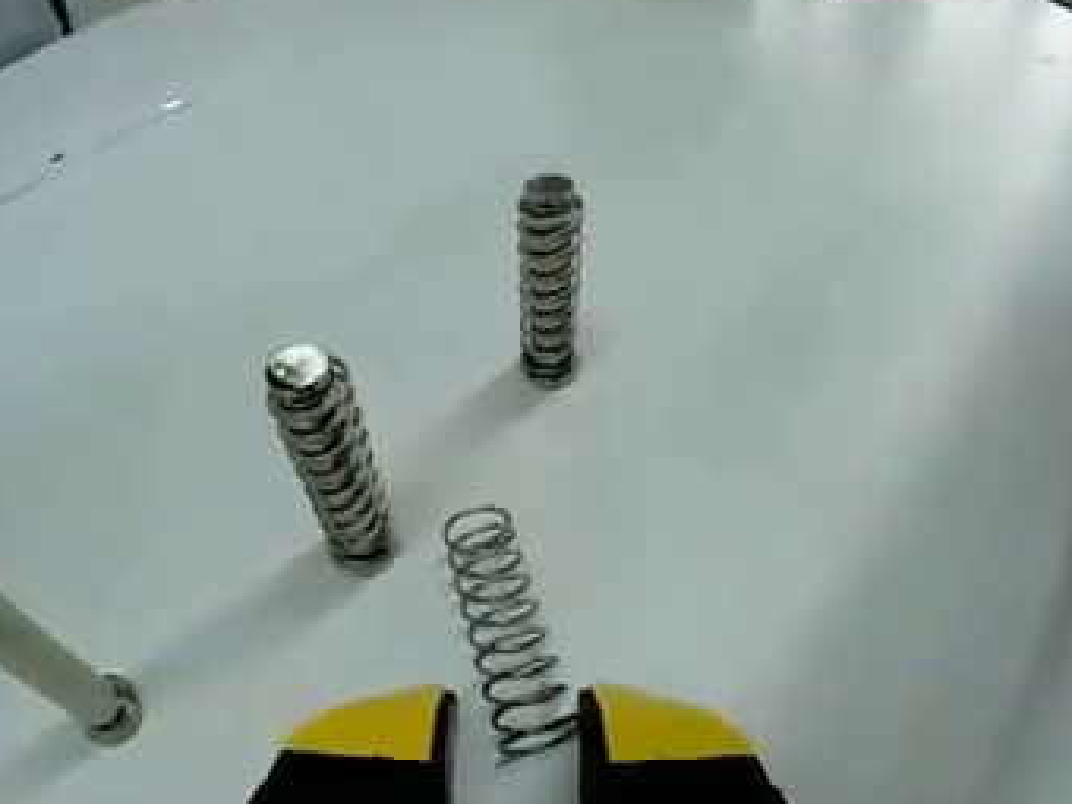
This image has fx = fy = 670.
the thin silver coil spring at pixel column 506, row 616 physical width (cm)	1.6
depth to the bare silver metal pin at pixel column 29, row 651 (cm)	8.7
